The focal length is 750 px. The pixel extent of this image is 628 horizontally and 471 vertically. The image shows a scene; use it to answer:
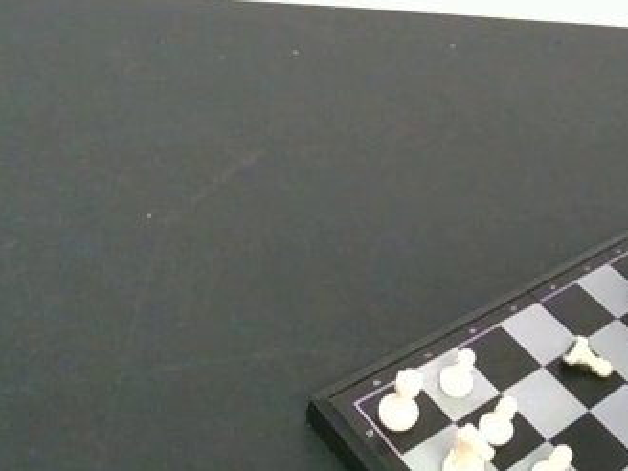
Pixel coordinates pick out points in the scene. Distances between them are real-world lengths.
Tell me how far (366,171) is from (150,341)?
0.19 metres

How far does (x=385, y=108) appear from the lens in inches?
21.39

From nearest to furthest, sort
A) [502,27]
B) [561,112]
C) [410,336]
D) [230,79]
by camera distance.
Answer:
[410,336], [230,79], [561,112], [502,27]

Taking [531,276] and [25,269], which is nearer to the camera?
[25,269]

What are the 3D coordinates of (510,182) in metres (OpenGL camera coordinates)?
(0.132, 0.036, -0.498)

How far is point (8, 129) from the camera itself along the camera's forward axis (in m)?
0.47

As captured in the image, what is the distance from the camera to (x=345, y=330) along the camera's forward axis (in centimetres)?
38.3

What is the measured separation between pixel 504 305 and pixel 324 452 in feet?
0.42

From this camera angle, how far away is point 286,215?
1.449 feet

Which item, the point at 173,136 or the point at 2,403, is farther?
the point at 173,136

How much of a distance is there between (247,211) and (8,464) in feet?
0.61

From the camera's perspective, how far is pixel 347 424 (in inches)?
12.72

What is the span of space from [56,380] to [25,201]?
120 millimetres

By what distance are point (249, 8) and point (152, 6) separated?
0.242ft

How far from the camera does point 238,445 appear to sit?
1.074 ft

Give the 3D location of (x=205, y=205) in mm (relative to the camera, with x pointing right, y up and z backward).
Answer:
(-59, 16, -439)

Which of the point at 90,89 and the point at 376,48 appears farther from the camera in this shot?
the point at 376,48

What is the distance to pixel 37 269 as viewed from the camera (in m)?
0.39

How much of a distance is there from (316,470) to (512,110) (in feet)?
1.15

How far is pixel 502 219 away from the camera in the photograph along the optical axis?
46.8cm

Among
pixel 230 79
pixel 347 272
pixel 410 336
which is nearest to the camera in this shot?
pixel 410 336

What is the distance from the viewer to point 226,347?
36.6 cm

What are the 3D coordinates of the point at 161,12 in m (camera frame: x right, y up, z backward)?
(-0.111, 0.165, -0.594)
